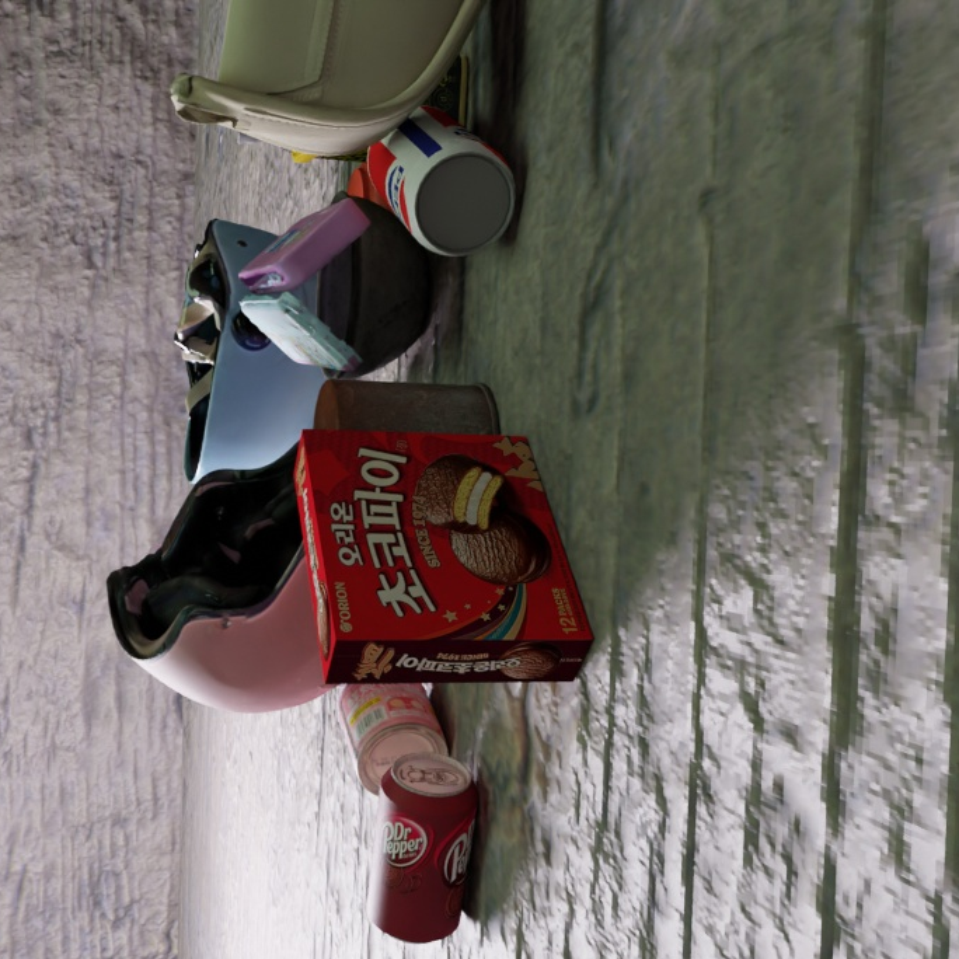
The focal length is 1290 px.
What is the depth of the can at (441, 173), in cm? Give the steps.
Edges: (401, 122), (499, 237)
Real size ~ 9.6 cm
Apparent size = sqrt((499 - 401)**2 + (237 - 122)**2) = 151 px
Depth = focal length * real size / apparent size = 1290 * 9.6 / 151 = 82.0 cm
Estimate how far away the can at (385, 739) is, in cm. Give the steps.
Edges: (348, 685), (379, 794)
Real size ~ 8.1 cm
Apparent size = sqrt((379 - 348)**2 + (794 - 685)**2) = 113 px
Depth = focal length * real size / apparent size = 1290 * 8.1 / 113 = 92.5 cm
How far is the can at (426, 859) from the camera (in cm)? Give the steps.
Edges: (432, 753), (419, 943)
Real size ~ 12.4 cm
Apparent size = sqrt((432 - 419)**2 + (943 - 753)**2) = 190 px
Depth = focal length * real size / apparent size = 1290 * 12.4 / 190 = 84.2 cm
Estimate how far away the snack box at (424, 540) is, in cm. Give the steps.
Edges: (305, 555), (568, 557)
Real size ~ 14.3 cm
Apparent size = sqrt((568 - 305)**2 + (557 - 555)**2) = 263 px
Depth = focal length * real size / apparent size = 1290 * 14.3 / 263 = 70.1 cm
